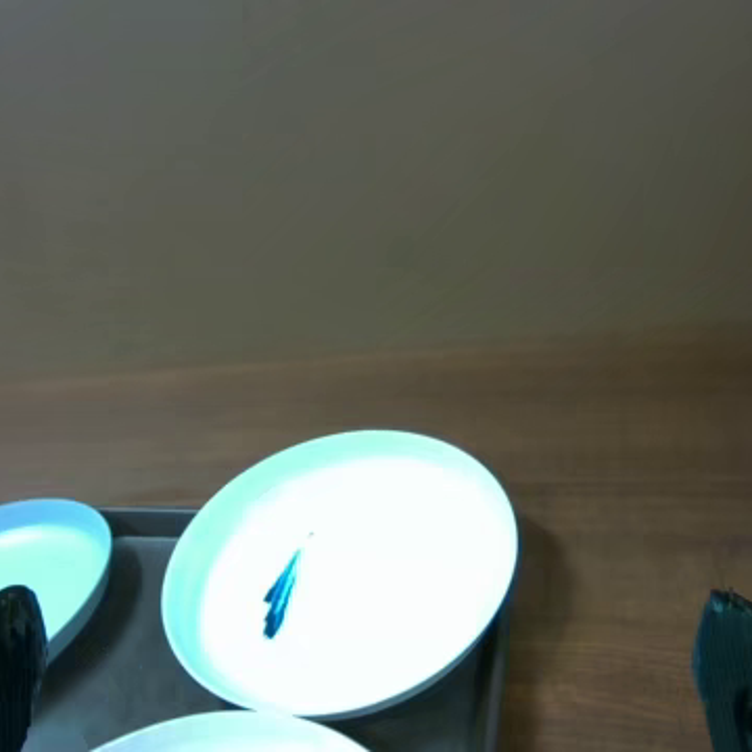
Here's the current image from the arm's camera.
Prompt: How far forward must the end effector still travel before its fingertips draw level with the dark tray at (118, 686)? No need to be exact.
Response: 17 centimeters

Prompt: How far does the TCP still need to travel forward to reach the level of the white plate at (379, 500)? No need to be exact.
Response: 26 centimeters

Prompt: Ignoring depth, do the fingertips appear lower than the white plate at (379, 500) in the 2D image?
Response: yes

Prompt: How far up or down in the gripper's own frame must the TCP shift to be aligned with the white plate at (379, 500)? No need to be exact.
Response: down: 16 centimeters

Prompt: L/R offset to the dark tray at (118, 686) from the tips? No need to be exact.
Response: left: 13 centimeters

